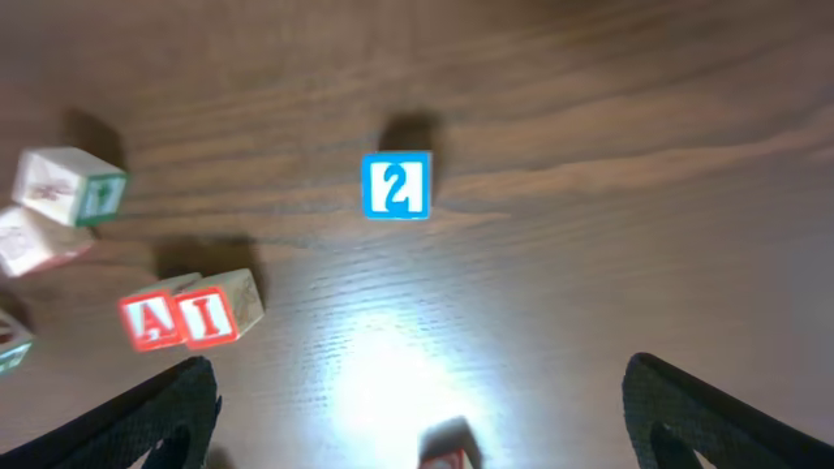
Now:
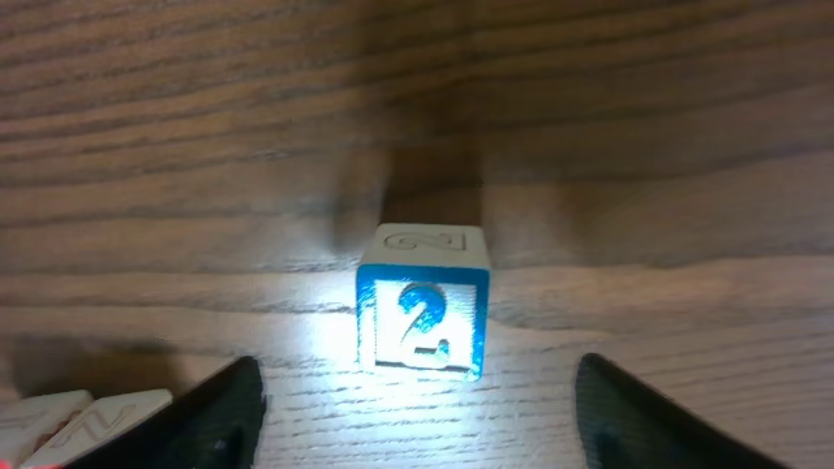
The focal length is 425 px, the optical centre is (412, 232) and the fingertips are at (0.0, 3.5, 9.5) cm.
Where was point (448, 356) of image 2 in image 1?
[409, 206]
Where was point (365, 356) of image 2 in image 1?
[367, 209]
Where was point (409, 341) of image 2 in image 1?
[389, 199]
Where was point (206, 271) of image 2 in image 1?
[275, 188]
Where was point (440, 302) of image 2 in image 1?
[404, 175]
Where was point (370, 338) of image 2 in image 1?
[369, 198]
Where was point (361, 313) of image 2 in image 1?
[363, 183]
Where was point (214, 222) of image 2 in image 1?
[282, 157]
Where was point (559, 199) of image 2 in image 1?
[471, 134]
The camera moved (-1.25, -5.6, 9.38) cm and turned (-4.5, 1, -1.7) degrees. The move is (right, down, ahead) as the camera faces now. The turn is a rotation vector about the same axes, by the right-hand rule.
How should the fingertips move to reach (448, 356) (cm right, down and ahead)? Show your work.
Match in image 1: (409, 206)
Lens distortion: small
With the camera's turn undone = (409, 206) rotated by (4.5, -1, 1.7) degrees = (403, 172)
Disparity in y = 172 - 356 = -184 px
Pixels from centre = 172 - 232 = -60 px
Depth = (focal length · move down - pixels from centre · move ahead) / disparity = (425 · (-5.6) - (-60) · 9.38) / (-184) = (-2380 - (-562.8)) / (-184) = -1817.2 / (-184) = 9.9 cm
Right of the camera = (x - centre x) · depth / focal length = (448 - 412) · 9.9 / 425 = 0.8 cm
Down from the camera = (y - centre y) · depth / focal length = (356 - 232) · 9.9 / 425 = 2.9 cm
Offset = (right, down, depth) - fingertips = (0.8, 2.9, 9.9) - (0.0, 3.5, 9.5) = (0.8, -0.6, 0.4) cm
Between the fingers? maybe
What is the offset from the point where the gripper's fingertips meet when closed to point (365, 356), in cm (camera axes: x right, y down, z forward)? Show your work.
Match in image 1: (367, 209)
Lens distortion: small
With the camera's turn undone = (367, 209) rotated by (4.5, -1, 1.7) degrees = (360, 174)
Disparity in y = 174 - 356 = -182 px
Pixels from centre = 174 - 232 = -58 px
Depth = (focal length · move down - pixels from centre · move ahead) / disparity = (425 · (-5.6) - (-58) · 9.38) / (-182) = (-2380 - (-544.04)) / (-182) = -1835.96 / (-182) = 10.1 cm
Right of the camera = (x - centre x) · depth / focal length = (365 - 412) · 10.1 / 425 = -1.1 cm
Down from the camera = (y - centre y) · depth / focal length = (356 - 232) · 10.1 / 425 = 2.9 cm
Offset = (right, down, depth) - fingertips = (-1.1, 2.9, 10.1) - (0.0, 3.5, 9.5) = (-1.1, -0.6, 0.6) cm
Between the fingers? maybe
